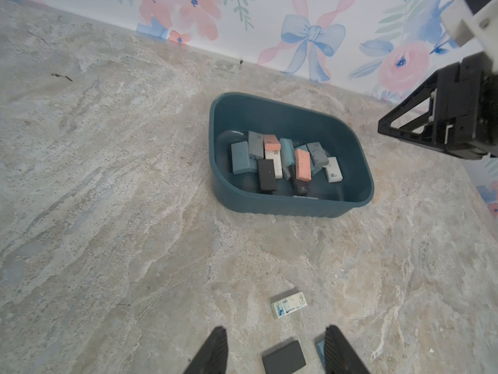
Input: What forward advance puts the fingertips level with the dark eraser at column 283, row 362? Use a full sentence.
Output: Along the tool axis, the dark eraser at column 283, row 362 sits beyond the tool tip by 8.9 cm.
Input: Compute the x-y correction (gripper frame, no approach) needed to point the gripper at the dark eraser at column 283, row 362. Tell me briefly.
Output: Move the gripper 0.6 cm right and 17.0 cm down.
